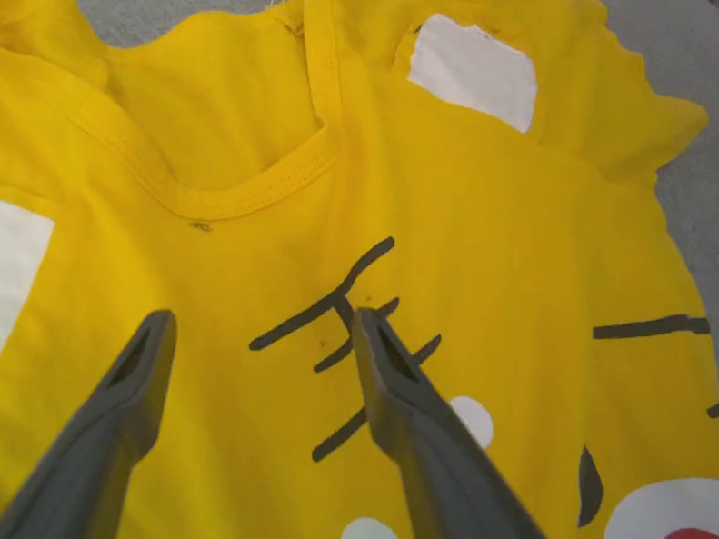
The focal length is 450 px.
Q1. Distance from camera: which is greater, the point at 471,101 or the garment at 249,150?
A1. The point at 471,101.

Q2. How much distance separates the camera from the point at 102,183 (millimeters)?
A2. 142 millimeters.

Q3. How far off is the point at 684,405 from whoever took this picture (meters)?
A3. 0.19 meters.

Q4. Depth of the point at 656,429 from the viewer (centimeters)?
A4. 19 centimeters.

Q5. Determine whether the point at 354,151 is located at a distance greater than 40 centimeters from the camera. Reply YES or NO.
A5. NO.

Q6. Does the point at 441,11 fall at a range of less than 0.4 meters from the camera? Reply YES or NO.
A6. YES.

